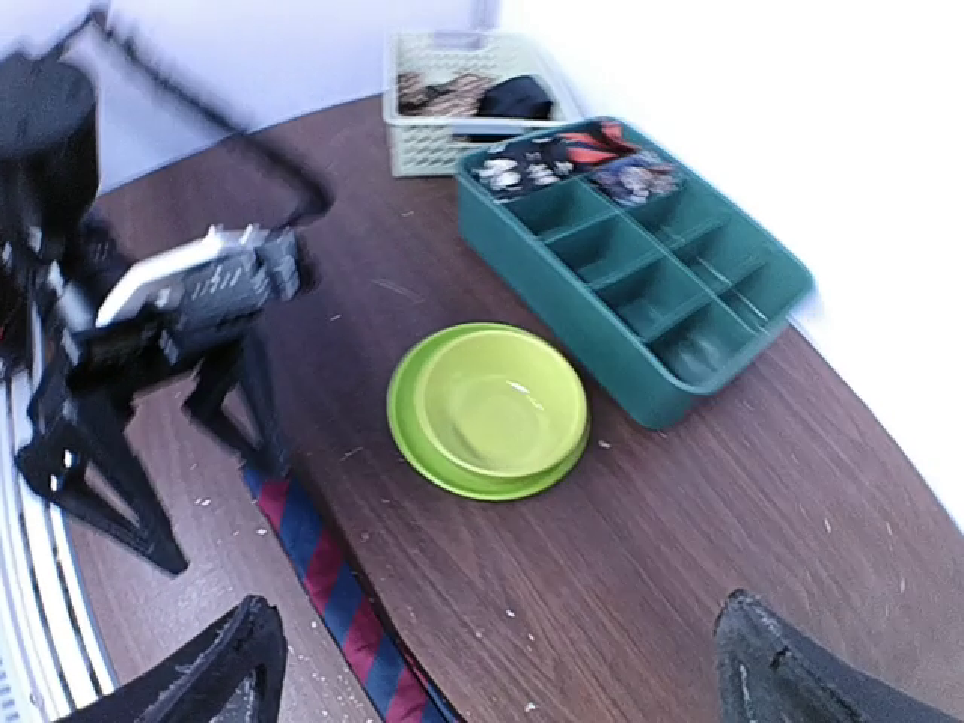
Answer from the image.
(1) Which side of the dark green divided tray at pixel (668, 289) would you tap to send it toward the middle of the picture, left or right?
[A] left
[B] right
Solution: [B]
(2) Between saying the dark green divided tray at pixel (668, 289) is on the photo's right and saying it is on the photo's left, which is the mistake, the first or the second?
[A] the first
[B] the second
Solution: [B]
